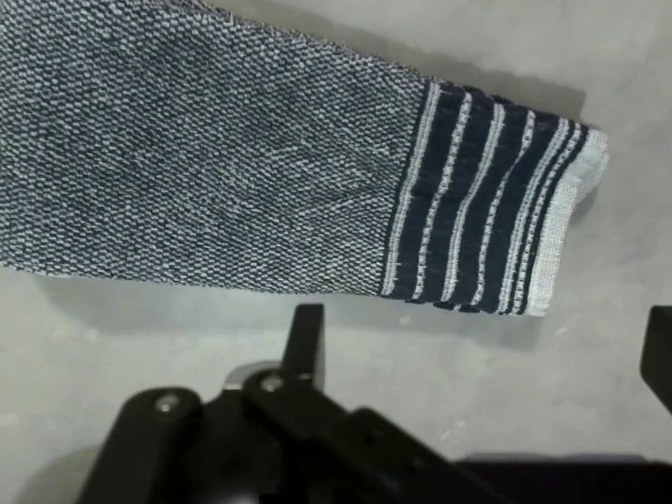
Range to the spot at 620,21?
roughly 14.1 in

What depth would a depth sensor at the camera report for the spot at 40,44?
roughly 11.0 in

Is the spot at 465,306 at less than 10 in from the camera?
nope

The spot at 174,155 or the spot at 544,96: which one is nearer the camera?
the spot at 174,155

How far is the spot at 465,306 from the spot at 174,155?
roughly 8.6 in

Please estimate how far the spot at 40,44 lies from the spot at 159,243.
roughly 4.2 in

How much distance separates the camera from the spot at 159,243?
roughly 12.6 in

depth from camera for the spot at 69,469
roughly 17.1 in

